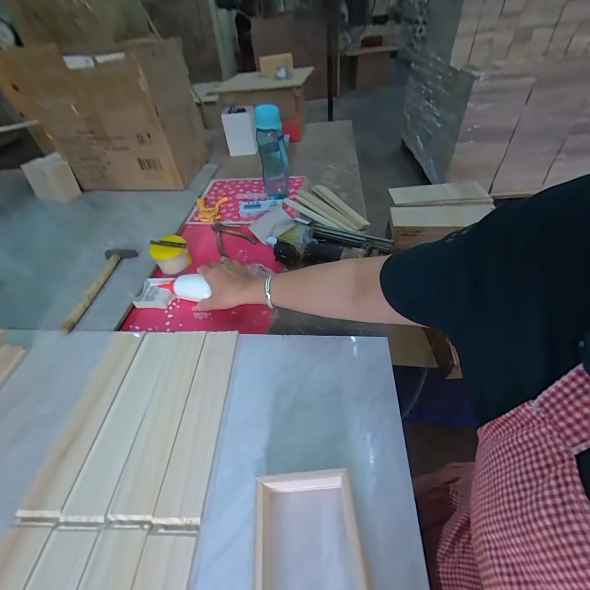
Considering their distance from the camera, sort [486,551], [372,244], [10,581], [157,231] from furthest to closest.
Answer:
1. [157,231]
2. [372,244]
3. [10,581]
4. [486,551]

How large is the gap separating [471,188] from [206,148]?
0.95m

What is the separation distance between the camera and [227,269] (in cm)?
54.5

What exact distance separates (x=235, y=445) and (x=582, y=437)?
0.36 meters

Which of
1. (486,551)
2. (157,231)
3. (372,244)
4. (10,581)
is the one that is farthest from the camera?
(157,231)

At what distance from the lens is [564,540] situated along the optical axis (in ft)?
0.49

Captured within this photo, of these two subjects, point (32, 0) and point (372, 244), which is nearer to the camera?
point (372, 244)

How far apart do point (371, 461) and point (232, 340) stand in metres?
0.28

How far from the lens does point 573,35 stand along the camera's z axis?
152.9cm

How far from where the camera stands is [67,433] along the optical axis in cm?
41.0

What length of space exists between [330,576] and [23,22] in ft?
5.28

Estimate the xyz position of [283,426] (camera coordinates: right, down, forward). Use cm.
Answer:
(-1.7, 18.6, 40.5)

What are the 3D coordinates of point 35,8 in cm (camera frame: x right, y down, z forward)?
(-78.1, -86.2, 86.0)

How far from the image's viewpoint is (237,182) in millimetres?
986

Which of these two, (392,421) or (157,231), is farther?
(157,231)

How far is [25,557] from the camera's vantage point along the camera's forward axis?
32.1cm

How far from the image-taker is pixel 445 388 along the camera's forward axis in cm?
87.1

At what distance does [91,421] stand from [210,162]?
991mm

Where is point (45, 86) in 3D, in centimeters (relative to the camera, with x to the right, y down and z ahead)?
(-65.4, -54.6, 74.9)

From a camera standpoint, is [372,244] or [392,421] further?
[372,244]

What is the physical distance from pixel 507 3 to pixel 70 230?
7.502ft

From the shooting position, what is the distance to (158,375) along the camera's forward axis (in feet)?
1.51

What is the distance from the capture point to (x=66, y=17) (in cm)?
85.8
